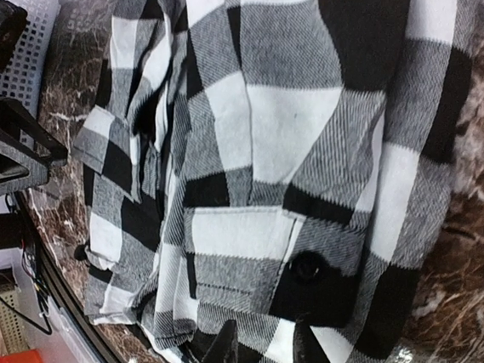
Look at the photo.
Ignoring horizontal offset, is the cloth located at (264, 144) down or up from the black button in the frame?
Up
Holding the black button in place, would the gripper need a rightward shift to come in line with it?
Yes
